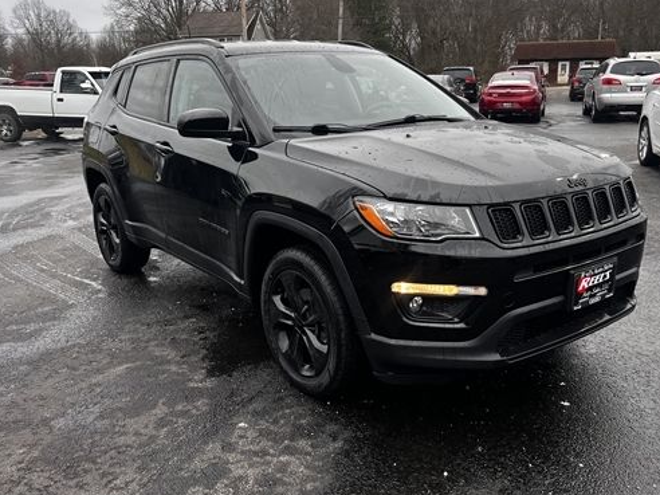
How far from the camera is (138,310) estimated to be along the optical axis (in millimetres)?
4972

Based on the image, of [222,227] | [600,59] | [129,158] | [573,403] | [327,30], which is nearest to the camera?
[573,403]

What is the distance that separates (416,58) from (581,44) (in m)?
21.2

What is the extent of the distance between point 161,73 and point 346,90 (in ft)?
5.09

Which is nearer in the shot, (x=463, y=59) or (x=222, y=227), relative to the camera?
(x=222, y=227)

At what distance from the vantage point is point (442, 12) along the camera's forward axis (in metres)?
56.8

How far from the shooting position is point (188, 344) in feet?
14.0

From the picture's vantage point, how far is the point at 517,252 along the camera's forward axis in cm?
271

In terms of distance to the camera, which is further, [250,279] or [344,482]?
[250,279]

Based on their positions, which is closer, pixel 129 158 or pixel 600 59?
pixel 129 158

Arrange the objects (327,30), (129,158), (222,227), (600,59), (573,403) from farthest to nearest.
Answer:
1. (600,59)
2. (327,30)
3. (129,158)
4. (222,227)
5. (573,403)

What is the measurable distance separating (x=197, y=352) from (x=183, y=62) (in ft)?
6.53

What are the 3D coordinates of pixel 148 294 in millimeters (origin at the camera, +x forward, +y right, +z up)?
(5346, -1496, -388)

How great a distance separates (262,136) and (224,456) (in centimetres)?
169

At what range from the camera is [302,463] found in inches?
113

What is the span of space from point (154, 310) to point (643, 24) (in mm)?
78726

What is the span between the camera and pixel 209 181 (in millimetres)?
3912

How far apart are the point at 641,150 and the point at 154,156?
8803 millimetres

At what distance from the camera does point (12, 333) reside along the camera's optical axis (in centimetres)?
461

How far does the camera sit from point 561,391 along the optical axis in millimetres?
3403

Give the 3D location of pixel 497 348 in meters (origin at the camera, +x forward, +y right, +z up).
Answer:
(2.78, 0.73, -0.44)

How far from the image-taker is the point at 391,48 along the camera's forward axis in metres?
59.3

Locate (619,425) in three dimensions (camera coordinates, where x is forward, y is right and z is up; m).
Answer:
(3.05, 1.41, -0.87)
